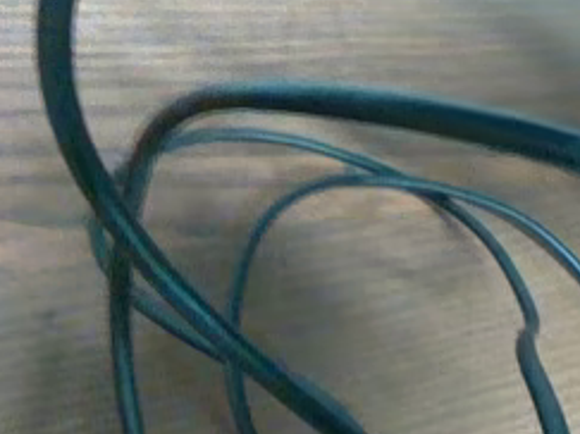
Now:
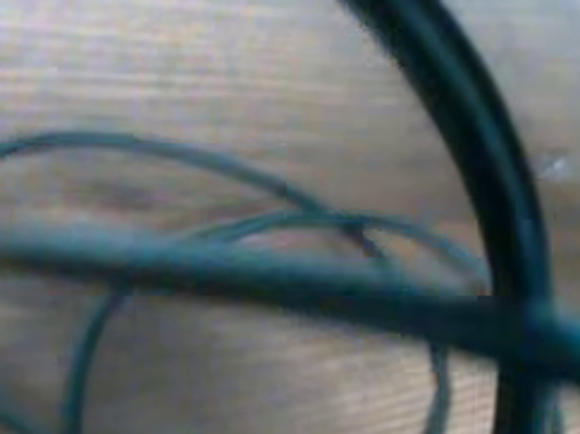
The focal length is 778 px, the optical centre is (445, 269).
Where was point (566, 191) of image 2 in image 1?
out of view
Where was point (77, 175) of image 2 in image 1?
[228, 130]
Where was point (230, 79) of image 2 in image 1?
[339, 40]
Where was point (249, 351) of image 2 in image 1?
[374, 266]
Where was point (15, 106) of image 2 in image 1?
[174, 76]
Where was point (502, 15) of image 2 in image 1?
out of view
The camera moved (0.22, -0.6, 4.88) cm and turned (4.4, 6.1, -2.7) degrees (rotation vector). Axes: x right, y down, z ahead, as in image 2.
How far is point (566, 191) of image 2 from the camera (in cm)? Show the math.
Match in image 1: out of view, so can't triangulate
Depth ≈ 34.1 cm
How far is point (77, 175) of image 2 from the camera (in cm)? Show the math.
Match in image 1: (228, 130)
Lens distortion: small
With the camera's turn undone = (228, 130) rotated by (-4.4, -6.1, 2.7) degrees = (144, 175)
Parallax in x = 144 - 77 = 67 px
Pixels from centre = 144 - 445 = -301 px
Depth = (focal length * move right - pixels from centre * move ahead) / parallax = (778 * 0.22 - (-301) * 4.88) / 67 = (171.16 - (-1468.88)) / 67 = 1640.04 / 67 = 24.5 cm
